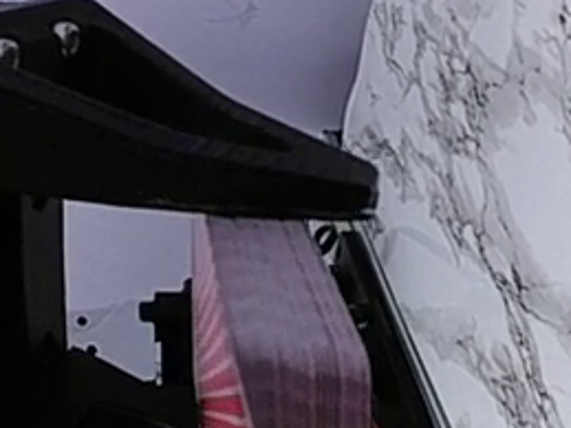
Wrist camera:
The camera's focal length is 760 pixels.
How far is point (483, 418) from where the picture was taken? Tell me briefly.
Approximately 34.6 centimetres.

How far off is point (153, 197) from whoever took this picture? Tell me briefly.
Roughly 10.9 centimetres.

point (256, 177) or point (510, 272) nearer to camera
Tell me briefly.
Point (256, 177) is in front.

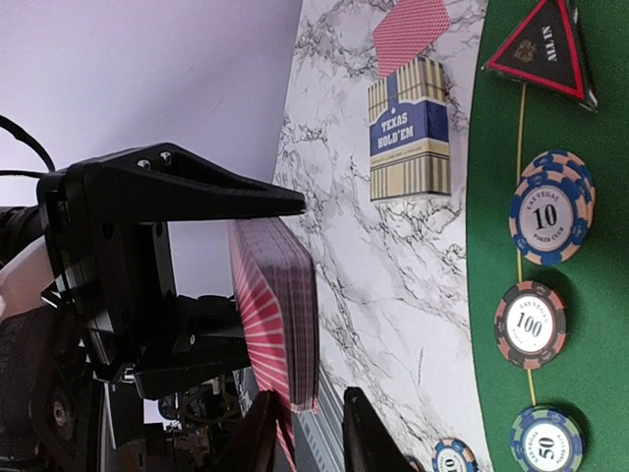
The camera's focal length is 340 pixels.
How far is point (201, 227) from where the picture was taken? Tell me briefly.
Approximately 62.5 centimetres.

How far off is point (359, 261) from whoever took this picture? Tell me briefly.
Roughly 29.8 centimetres.

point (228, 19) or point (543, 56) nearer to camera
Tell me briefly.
Point (543, 56) is in front.

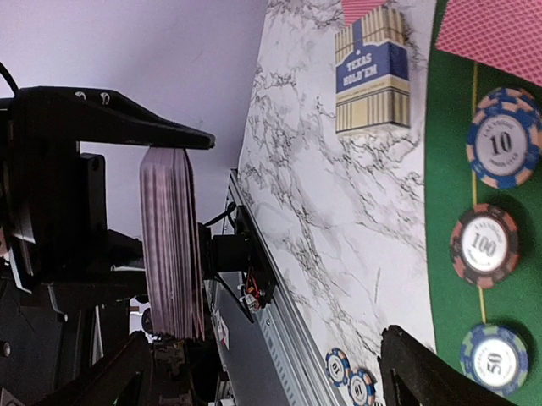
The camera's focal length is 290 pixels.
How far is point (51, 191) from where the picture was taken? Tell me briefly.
Approximately 11.1 centimetres.

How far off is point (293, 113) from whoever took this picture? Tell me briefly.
Roughly 34.4 centimetres.

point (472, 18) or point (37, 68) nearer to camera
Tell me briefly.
Point (472, 18) is in front.

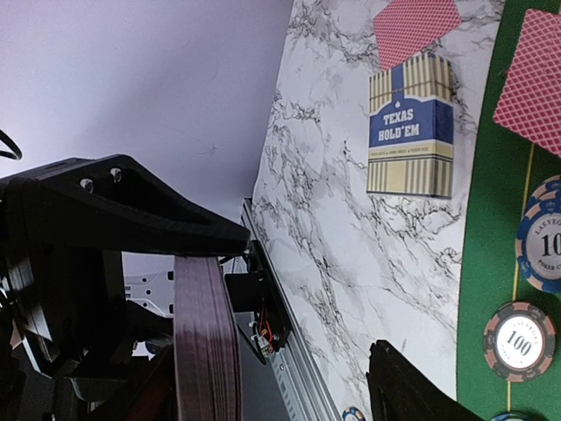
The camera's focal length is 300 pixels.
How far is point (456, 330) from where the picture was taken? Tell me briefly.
Approximately 14.8 centimetres.

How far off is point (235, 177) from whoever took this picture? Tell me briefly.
Roughly 59.6 centimetres.

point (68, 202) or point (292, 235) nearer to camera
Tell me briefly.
Point (68, 202) is in front.

